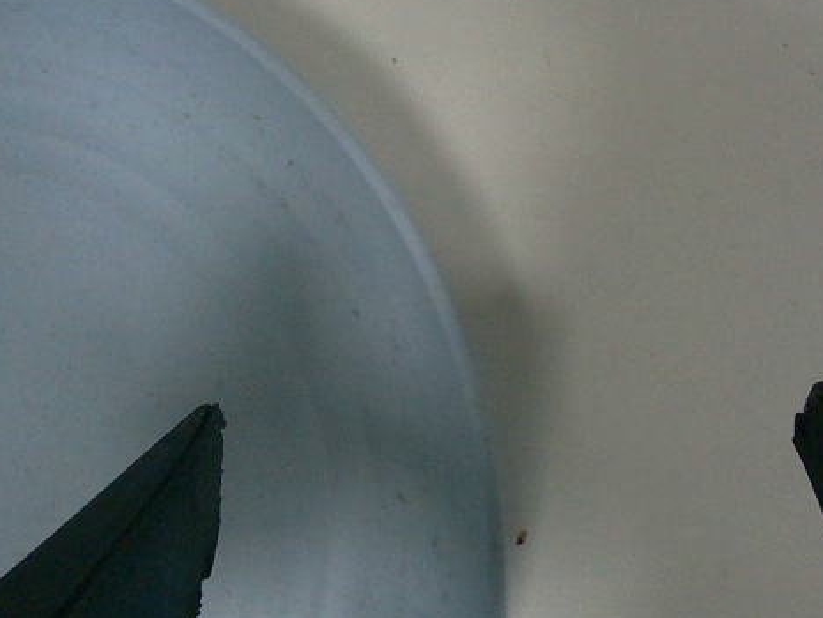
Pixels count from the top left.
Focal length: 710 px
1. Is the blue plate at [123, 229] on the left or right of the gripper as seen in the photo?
left
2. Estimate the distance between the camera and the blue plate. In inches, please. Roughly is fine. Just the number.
5
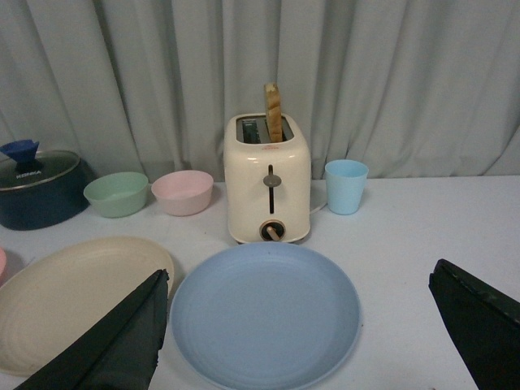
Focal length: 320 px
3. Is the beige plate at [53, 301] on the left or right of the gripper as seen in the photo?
left
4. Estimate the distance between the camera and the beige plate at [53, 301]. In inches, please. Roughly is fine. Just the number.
17
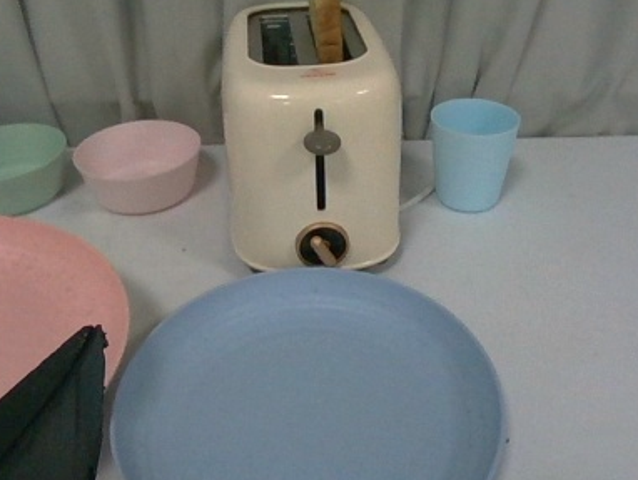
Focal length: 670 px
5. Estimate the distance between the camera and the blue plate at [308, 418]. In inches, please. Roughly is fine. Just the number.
16
